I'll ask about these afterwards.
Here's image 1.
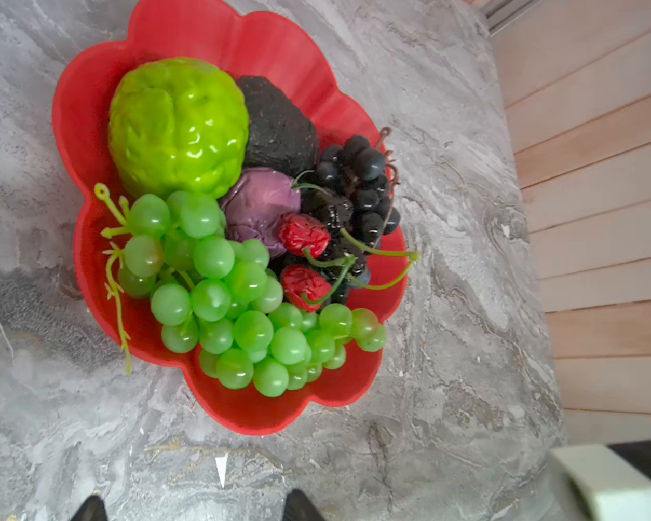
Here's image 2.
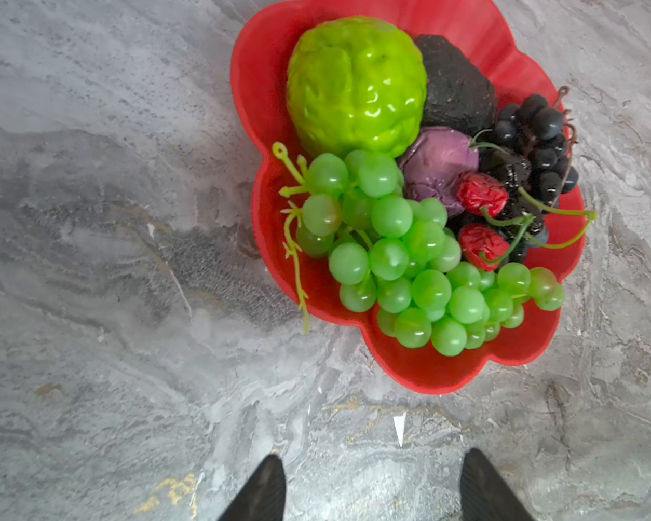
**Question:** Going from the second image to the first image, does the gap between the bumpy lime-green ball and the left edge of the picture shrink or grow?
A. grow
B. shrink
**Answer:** B

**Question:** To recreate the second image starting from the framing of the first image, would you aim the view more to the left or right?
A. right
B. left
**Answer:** B

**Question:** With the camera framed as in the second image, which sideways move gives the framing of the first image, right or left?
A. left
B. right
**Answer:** B

